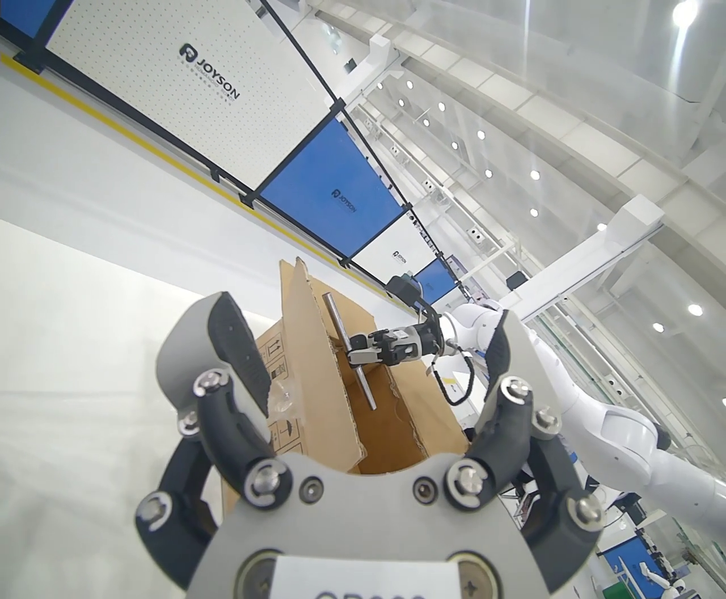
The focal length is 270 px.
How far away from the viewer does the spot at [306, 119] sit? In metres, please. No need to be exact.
~2.1 metres
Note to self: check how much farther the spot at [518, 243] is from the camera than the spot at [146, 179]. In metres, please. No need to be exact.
~6.7 metres
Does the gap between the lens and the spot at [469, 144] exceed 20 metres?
No
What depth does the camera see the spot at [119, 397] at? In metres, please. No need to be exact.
~0.3 metres
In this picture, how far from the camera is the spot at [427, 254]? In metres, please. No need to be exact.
~4.2 metres
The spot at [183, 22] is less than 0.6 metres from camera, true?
No
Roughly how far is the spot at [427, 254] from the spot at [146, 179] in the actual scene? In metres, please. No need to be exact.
~3.5 metres
